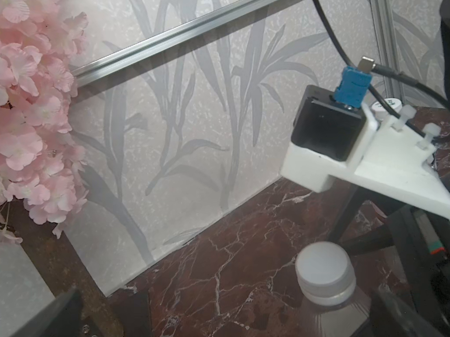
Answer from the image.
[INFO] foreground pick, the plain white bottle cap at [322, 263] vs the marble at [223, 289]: The plain white bottle cap.
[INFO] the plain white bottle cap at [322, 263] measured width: 0.04 m.
